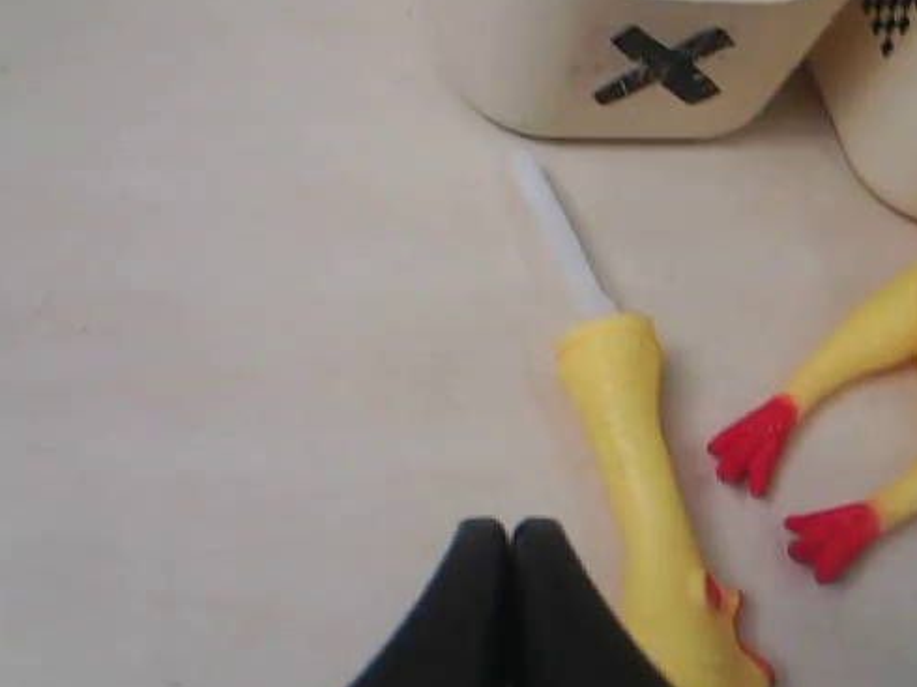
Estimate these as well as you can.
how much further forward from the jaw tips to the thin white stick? 0.251 m along the approach axis.
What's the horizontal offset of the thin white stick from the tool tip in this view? Around 0.035 m to the right.
